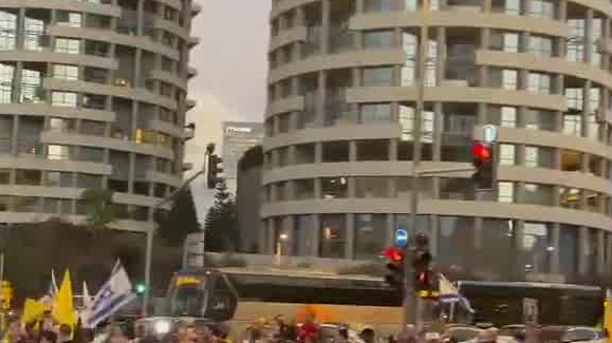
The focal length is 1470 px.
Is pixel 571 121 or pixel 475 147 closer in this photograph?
pixel 475 147

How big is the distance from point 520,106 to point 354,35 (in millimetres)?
9109

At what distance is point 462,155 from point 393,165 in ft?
12.3

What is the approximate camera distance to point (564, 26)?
75.9m

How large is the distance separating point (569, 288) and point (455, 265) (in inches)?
354

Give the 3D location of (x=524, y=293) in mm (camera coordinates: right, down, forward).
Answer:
(8977, 5043, 60696)

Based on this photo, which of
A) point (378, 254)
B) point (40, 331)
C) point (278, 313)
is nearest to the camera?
point (40, 331)

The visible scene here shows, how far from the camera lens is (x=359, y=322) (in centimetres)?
5272

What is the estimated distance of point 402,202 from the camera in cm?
7222

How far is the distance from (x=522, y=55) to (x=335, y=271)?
2022cm

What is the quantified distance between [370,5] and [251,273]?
26.1 meters

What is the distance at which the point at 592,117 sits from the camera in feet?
256

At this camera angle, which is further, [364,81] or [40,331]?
[364,81]

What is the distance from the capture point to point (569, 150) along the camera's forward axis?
75623 mm

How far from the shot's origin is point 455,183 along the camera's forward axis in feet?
240

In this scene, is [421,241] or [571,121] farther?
[571,121]

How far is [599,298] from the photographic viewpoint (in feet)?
214

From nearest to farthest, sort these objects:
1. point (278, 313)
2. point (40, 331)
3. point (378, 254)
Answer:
point (40, 331)
point (278, 313)
point (378, 254)

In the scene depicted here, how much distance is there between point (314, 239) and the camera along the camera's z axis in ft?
246

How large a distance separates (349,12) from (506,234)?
14429 mm

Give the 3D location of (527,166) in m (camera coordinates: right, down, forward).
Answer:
(11.10, -0.26, 74.12)

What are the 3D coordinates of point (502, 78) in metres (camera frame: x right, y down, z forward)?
(9.84, -4.66, 74.29)

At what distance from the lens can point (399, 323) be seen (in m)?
52.2
